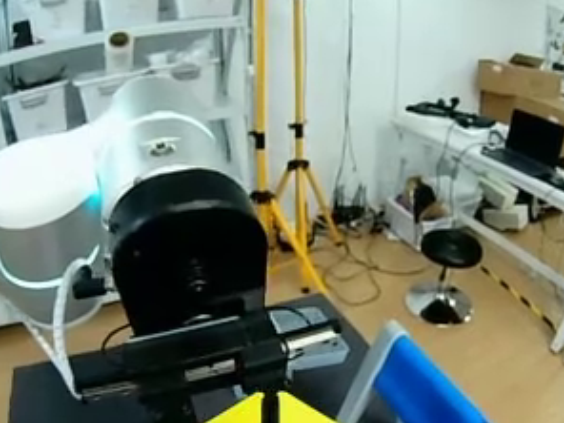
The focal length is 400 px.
What's the z-distance of the spot at x=321, y=18 from the camera? The camera is 2.29 meters from the spot at x=321, y=18.
What's the z-distance of the spot at x=260, y=92 from the camera? The camera is 1.69 meters from the spot at x=260, y=92.
What's the z-distance of the spot at x=429, y=56 from the camera? The camera is 2.71 meters from the spot at x=429, y=56.
What's the z-distance of the spot at x=519, y=216 from the camera? The camera is 2.63 meters from the spot at x=519, y=216.
What's the z-distance of the spot at x=191, y=374 from the camera? The camera is 0.17 meters from the spot at x=191, y=374.
What's the z-distance of the spot at x=279, y=113 from the camera? The camera is 2.40 meters from the spot at x=279, y=113.
I want to know how far the spot at x=80, y=338 is from the camera. It's about 1.77 meters away.
Distance, the spot at x=260, y=92 to the spot at x=429, y=56? approx 1.70 meters
